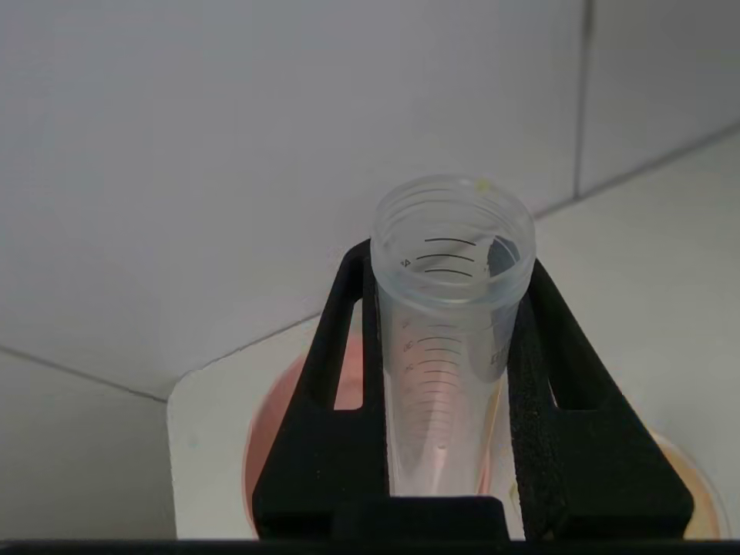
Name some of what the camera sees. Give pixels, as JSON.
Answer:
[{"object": "empty tube", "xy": [450, 254]}, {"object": "pink bowl", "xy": [347, 377]}]

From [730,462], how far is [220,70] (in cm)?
35.5

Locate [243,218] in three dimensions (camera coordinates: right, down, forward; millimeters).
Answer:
(-74, -35, 296)

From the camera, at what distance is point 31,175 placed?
0.742 ft

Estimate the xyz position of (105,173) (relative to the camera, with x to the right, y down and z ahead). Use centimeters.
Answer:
(-12.4, -4.9, 23.8)

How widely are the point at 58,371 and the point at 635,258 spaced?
426mm

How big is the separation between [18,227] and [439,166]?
9.03 inches

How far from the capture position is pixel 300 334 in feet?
1.383

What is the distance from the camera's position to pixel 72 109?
0.678ft

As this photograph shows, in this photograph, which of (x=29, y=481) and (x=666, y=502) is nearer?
(x=666, y=502)

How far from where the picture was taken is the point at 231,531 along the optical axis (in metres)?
0.371

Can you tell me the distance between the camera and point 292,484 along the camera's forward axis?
0.222ft

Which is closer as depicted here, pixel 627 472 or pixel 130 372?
pixel 627 472

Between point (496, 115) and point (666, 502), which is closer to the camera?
point (666, 502)

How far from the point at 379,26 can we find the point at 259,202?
119 mm

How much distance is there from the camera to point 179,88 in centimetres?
21.3

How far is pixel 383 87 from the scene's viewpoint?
24.8 cm

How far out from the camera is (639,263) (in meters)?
0.358
